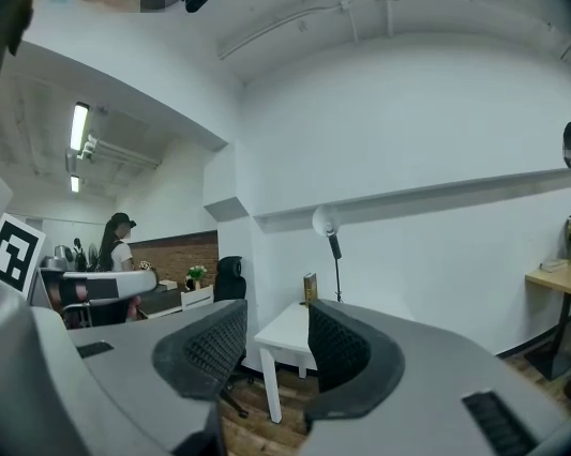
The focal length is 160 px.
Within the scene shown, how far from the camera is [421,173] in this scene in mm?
812

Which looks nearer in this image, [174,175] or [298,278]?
[298,278]

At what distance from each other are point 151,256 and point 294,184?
2.983 metres

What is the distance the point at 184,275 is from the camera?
1969 mm

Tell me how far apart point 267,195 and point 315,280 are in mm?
764

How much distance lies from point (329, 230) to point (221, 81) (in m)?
1.734

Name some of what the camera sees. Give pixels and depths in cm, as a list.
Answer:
- lamp [328,229]: 80.3 cm

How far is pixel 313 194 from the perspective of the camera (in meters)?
1.112

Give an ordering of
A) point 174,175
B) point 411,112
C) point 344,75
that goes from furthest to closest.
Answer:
point 174,175, point 344,75, point 411,112

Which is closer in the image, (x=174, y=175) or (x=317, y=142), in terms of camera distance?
(x=317, y=142)

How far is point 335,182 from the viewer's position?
104.8cm

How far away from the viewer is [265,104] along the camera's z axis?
1.353m

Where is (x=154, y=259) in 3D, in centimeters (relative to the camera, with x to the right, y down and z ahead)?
(-233.2, 59.1, 240.8)

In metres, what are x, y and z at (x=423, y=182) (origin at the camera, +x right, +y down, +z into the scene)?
(0.857, -0.272, 0.807)

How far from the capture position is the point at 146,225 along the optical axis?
241.9 cm

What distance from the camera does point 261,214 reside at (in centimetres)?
128.6

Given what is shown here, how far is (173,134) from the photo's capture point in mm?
2173

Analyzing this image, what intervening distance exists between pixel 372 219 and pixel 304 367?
1329 mm
